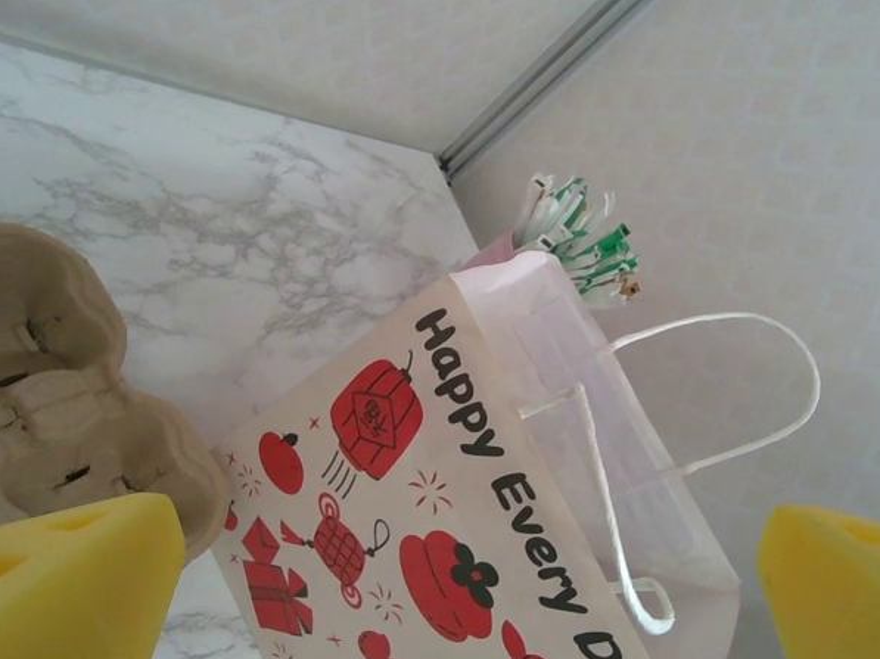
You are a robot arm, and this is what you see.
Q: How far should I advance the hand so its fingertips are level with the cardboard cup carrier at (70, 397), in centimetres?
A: 17.6 centimetres
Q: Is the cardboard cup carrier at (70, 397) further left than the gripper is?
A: yes
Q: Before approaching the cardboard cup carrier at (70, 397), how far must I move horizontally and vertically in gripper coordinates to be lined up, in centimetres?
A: left by 21.1 centimetres, down by 9.6 centimetres
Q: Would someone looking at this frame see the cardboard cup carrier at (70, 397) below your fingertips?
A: no
